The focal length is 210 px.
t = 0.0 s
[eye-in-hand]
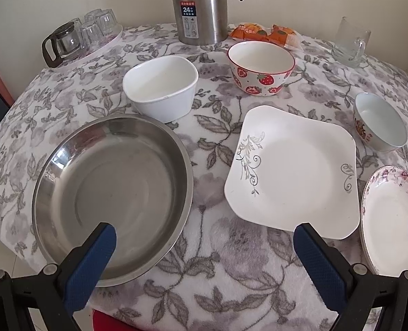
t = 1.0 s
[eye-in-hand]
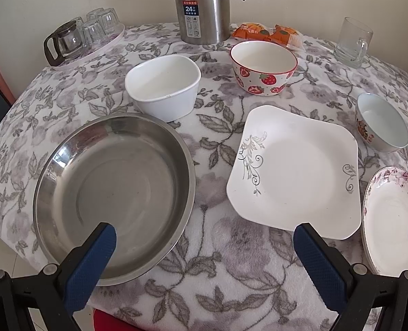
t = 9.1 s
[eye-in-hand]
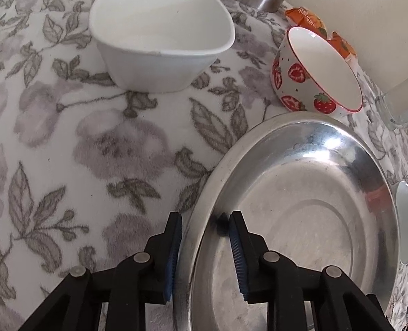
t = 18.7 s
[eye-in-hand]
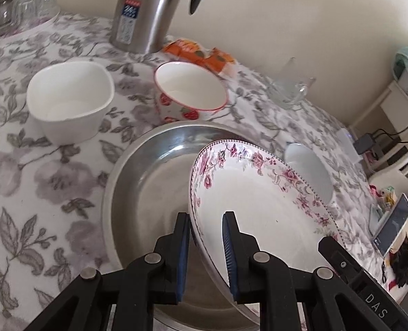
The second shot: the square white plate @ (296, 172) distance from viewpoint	25 cm
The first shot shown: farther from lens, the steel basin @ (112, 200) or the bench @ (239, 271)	The steel basin
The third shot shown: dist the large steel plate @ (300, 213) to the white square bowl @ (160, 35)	22 cm
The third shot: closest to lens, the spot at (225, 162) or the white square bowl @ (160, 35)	The spot at (225, 162)
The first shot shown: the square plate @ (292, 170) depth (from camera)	25 cm
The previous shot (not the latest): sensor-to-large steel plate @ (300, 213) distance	15 cm
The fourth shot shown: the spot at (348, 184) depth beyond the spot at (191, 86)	10 cm
